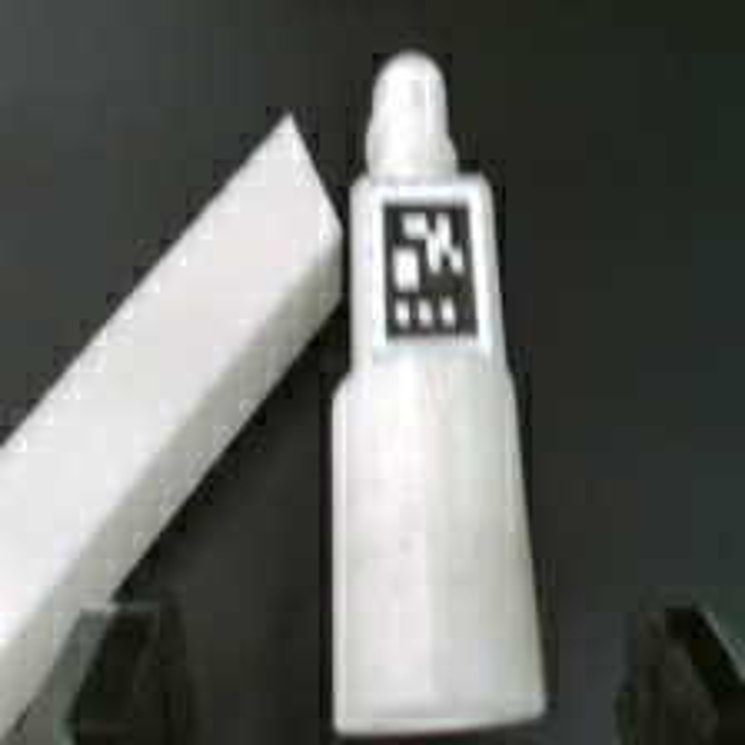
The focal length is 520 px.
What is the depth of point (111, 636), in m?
0.074
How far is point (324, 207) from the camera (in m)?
0.119
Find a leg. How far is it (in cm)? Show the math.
Position in the image: (434, 434)
Edges: (333, 396), (513, 394)
Size in pixels = √((513 − 333)² + (396 − 394)²) = 180 px
Physical size ≈ 3.9 cm
Depth = focal length × physical size ÷ size in pixels = 520 × 3.9 ÷ 180 = 11.3 cm
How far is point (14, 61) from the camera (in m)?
0.152
